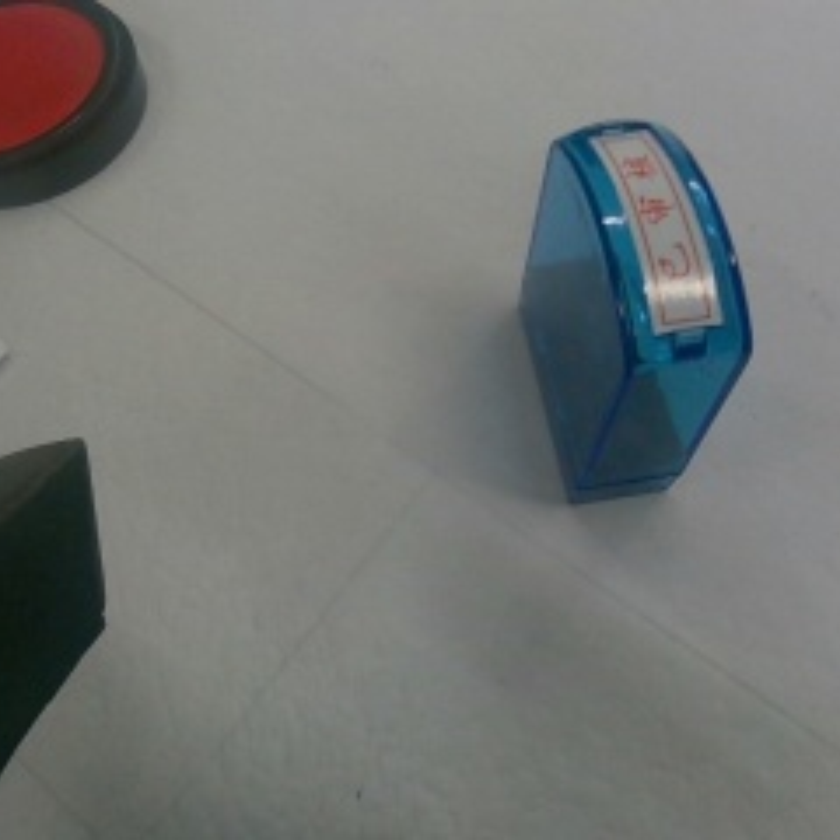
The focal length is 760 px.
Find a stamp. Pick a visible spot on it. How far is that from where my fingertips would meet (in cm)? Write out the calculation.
Where the fingertips would meet: at (464, 463), depth ≈ 11.2 cm
Stamp: at (635, 316), depth ≈ 10.9 cm
Forward = object depth − fingertip depth = 10.9 − 11.2 = -0.3 cm
Right of the fingertips ≈ 2.4 cm
Down from the fingertips ≈ -2.1 cm
Distance = √(forward² + right² + down²) = √((-0.3)² + 2.4² + (-2.1)²) = 3.2 cm
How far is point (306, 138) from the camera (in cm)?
20.0
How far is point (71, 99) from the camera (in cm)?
19.2
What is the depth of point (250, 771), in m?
0.138
